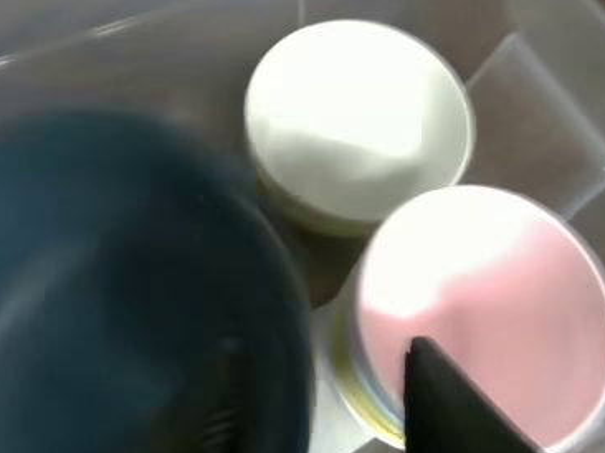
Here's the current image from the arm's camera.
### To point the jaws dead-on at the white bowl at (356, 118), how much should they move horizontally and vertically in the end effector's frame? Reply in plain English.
Move 2.2 cm right and 2.4 cm down.

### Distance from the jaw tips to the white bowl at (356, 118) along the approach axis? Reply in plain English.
About 19.6 cm.

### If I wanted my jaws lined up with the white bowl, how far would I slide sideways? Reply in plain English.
2.2 cm right, more or less.

